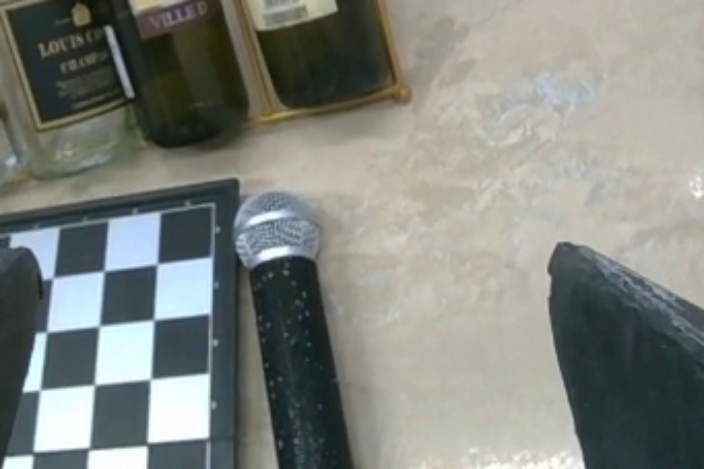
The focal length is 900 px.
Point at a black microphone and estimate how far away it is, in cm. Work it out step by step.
Location: (275, 226)
Endpoints: (271, 412), (338, 400)
Size in pixels = √((338 - 271)² + (412 - 400)²) = 68 px
Real size ≈ 3.5 cm
Distance from the camera = focal length · real size / size in pixels = 900 · 3.5 / 68 = 46.3 cm
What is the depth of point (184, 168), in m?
0.596
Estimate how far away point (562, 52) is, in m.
0.557
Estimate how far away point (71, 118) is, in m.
0.545
